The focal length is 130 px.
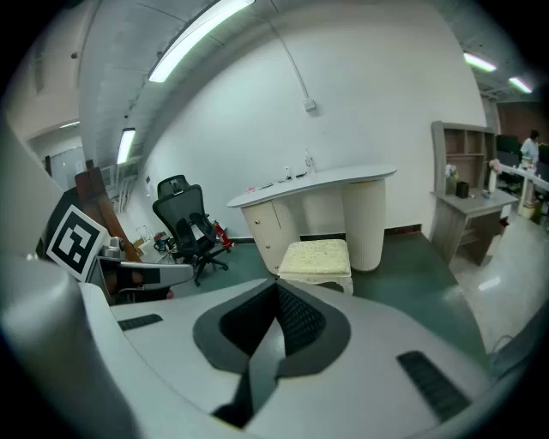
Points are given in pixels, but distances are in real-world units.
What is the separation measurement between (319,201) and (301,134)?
0.601 meters

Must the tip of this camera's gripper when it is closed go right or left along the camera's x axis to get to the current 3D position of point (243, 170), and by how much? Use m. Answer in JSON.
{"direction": "left", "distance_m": 0.333}

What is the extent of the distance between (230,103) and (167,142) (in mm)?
1336

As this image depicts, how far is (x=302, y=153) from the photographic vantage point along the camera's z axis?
1008 mm

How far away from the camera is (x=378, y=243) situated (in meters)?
0.712

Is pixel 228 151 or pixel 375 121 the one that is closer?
pixel 375 121

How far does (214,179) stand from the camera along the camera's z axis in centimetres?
144.7

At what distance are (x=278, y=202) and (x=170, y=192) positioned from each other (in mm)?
964

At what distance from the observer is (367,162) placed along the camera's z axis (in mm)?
849

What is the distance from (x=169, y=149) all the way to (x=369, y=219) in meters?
2.609

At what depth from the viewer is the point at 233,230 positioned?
5.559 feet

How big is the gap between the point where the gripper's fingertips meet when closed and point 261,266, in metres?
1.244

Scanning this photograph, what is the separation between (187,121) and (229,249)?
180.2 cm

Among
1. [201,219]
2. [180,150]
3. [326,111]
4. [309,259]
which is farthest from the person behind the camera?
[180,150]

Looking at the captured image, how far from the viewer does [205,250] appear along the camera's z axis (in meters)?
1.192

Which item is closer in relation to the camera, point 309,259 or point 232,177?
point 309,259

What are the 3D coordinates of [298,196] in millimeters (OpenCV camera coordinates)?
(207, -195, 1206)

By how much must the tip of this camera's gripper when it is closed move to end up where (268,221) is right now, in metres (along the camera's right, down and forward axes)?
(-0.047, -0.024, 0.742)

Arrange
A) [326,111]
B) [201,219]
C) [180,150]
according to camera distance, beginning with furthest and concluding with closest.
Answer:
1. [180,150]
2. [201,219]
3. [326,111]

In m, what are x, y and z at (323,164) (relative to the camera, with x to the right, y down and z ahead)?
(0.392, -0.438, 0.987)

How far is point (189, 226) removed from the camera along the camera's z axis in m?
1.087

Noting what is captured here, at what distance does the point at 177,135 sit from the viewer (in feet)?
4.524

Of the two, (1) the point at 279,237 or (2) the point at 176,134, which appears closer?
(1) the point at 279,237

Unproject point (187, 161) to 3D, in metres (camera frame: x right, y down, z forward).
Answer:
(-1.225, -0.769, 1.500)

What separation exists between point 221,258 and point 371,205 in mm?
1679

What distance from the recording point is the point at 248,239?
169.8 cm

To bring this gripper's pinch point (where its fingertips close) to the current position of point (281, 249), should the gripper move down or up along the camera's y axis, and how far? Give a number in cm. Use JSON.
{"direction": "down", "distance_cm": 18.1}
